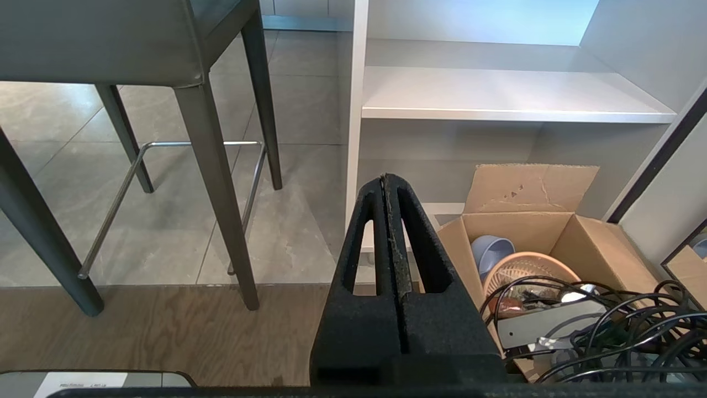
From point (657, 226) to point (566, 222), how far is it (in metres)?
0.154

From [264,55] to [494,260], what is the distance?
2.277ft

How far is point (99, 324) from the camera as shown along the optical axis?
781 millimetres

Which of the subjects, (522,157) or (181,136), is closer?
(522,157)

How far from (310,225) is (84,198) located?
0.693m

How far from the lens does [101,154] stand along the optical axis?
1.228 meters

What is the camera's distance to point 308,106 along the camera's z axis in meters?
1.540

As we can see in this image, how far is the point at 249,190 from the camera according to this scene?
112.8 centimetres

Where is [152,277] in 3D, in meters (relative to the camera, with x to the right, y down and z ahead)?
(-0.501, 0.191, 0.876)

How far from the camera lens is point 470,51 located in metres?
0.800

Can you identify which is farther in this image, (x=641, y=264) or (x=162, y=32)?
(x=641, y=264)

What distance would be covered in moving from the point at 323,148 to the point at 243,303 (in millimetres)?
658

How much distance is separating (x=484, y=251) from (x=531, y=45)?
20.23 inches

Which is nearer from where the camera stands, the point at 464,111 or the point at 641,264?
the point at 464,111

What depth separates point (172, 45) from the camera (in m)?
0.433

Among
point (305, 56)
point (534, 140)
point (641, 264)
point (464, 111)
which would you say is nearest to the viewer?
point (464, 111)

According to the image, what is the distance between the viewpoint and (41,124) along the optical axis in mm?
1349

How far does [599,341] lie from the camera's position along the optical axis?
1.660 feet

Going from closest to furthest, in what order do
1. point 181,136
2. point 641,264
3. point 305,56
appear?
point 641,264, point 181,136, point 305,56

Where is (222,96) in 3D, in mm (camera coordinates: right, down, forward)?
(-585, -456, 1574)

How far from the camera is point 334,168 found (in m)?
1.225

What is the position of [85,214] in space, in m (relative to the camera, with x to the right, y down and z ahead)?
(-0.773, 0.042, 1.018)

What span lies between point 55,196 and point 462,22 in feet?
4.070
